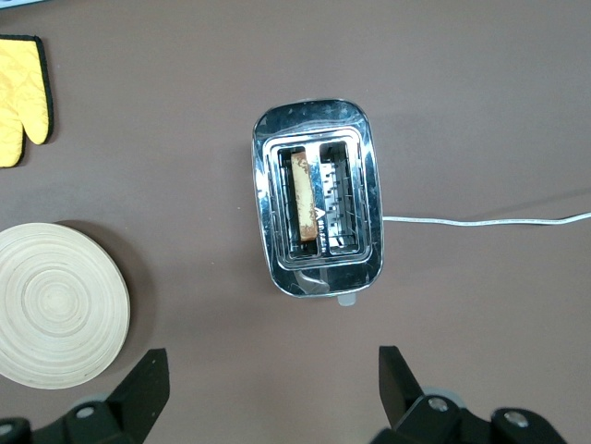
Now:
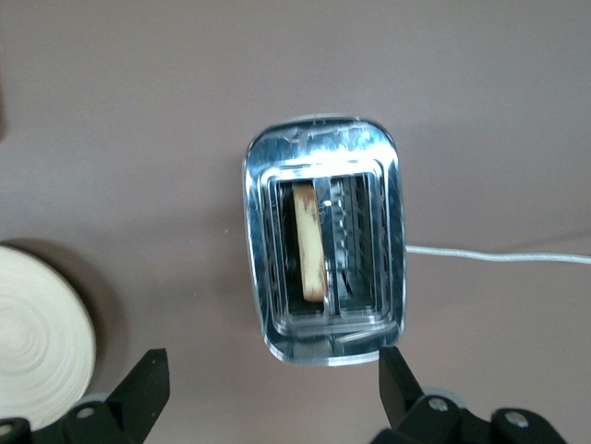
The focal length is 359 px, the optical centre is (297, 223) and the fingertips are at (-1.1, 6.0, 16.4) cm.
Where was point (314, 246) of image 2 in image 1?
[306, 191]
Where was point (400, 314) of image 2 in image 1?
[379, 250]
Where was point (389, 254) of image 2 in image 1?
[367, 204]
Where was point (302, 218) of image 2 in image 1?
[296, 171]
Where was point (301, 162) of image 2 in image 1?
[295, 133]
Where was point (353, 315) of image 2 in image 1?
[341, 254]
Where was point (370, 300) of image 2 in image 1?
[355, 245]
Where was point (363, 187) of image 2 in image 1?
[346, 156]
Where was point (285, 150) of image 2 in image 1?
[283, 124]
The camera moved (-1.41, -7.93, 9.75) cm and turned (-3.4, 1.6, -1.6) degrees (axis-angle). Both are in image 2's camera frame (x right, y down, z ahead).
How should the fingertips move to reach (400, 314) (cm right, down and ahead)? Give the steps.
Match in image 1: (379, 250)
Lens distortion: small
With the camera's turn undone = (379, 250) rotated by (3.4, -1.6, 1.6) degrees = (368, 231)
Shift in y = 231 - 314 = -83 px
Pixels from centre = 231 - 223 = 8 px
Depth = (focal length * move down - pixels from centre * move ahead) / shift = (359 * (-7.93) - 8 * 9.75) / (-83) = (-2846.87 - 78) / (-83) = -2924.87 / (-83) = 35.2 cm
Right of the camera = (x - centre x) * depth / focal length = (400 - 297) * 35.2 / 359 = 10.1 cm
Down from the camera = (y - centre y) * depth / focal length = (314 - 223) * 35.2 / 359 = 8.9 cm
From the fingertips = (right, down, depth) - fingertips = (10.1, 8.9, 35.2) - (-1.1, 6.0, 16.4) = (11.2, 2.9, 18.8) cm
Would the fingertips close on that exact spot? no
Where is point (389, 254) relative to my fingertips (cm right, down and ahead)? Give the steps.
Match in image 1: (367, 204)
Lens distortion: small
With the camera's turn undone = (367, 204) rotated by (3.4, -1.6, 1.6) degrees = (358, 185)
Shift in y = 185 - 254 = -69 px
Pixels from centre = 185 - 223 = -38 px
Depth = (focal length * move down - pixels from centre * move ahead) / shift = (359 * (-7.93) - (-38) * 9.75) / (-69) = (-2846.87 - (-370.5)) / (-69) = -2476.37 / (-69) = 35.9 cm
Right of the camera = (x - centre x) * depth / focal length = (389 - 297) * 35.9 / 359 = 9.2 cm
Down from the camera = (y - centre y) * depth / focal length = (254 - 223) * 35.9 / 359 = 3.1 cm
From the fingertips = (right, down, depth) - fingertips = (9.2, 3.1, 35.9) - (-1.1, 6.0, 16.4) = (10.3, -2.9, 19.5) cm
Would the fingertips close on that exact spot? no
